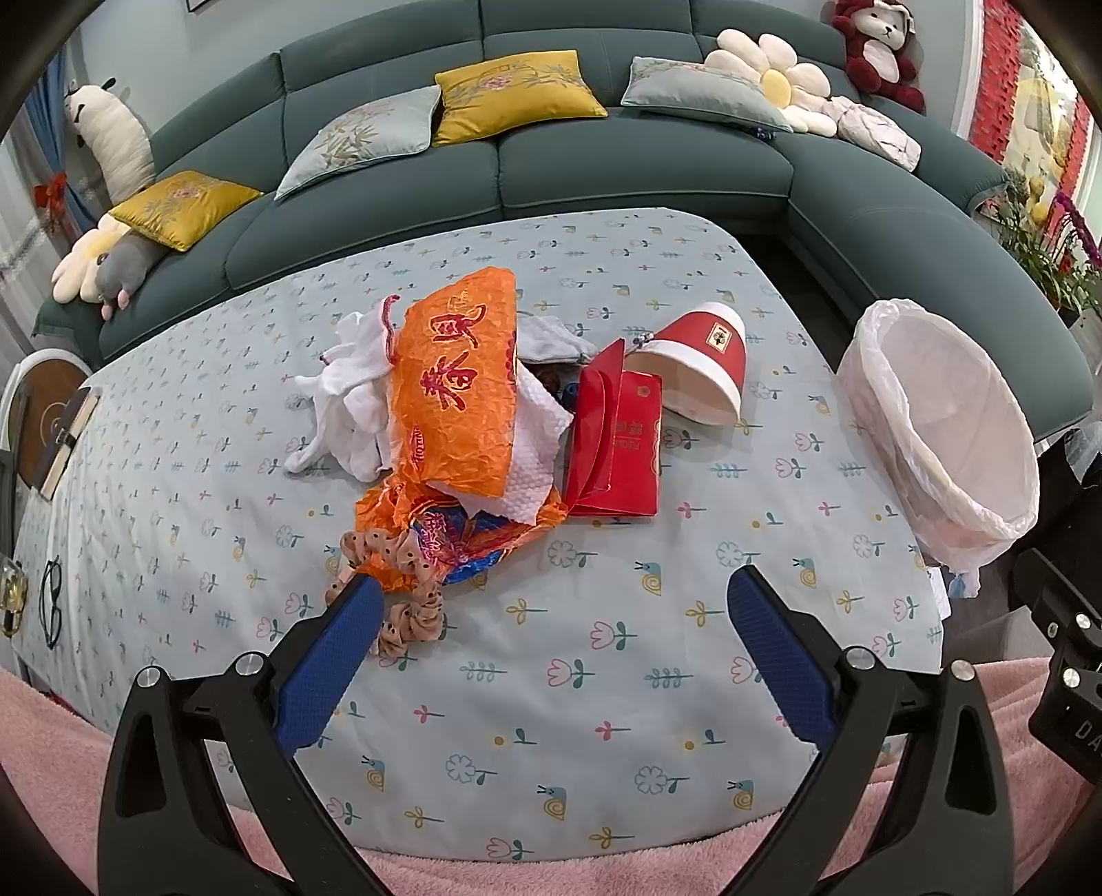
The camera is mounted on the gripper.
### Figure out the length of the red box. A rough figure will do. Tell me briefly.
I'd guess 10 cm.

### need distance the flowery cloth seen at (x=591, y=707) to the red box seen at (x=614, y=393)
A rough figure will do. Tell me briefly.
Straight line: 16 cm.

